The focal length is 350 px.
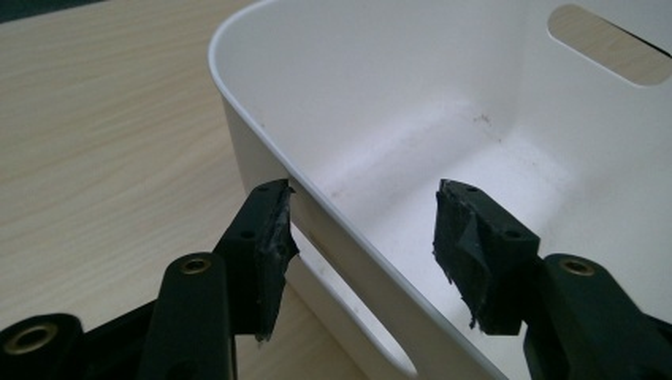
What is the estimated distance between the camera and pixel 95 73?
31.3 cm

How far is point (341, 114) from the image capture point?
0.256 meters

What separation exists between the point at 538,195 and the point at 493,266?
0.240 meters

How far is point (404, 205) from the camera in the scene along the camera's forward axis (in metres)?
0.261

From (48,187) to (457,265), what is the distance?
0.285 meters

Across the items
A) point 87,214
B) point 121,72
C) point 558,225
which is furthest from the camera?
point 121,72

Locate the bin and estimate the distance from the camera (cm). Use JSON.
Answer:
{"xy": [381, 95], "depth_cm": 27.1}

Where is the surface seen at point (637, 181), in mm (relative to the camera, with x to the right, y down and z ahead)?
(231, -7, 261)

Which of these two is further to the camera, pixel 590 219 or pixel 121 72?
pixel 121 72

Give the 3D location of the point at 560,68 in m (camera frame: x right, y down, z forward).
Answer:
(0.181, -0.099, 0.276)

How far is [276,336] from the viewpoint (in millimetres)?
206

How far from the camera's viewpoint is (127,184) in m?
0.253

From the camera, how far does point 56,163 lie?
25.7 cm

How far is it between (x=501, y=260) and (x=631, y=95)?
0.268 m

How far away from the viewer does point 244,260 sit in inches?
2.84

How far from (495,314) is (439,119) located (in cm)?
25.8

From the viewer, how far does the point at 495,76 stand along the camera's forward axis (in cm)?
30.2

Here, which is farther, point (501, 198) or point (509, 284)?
point (501, 198)
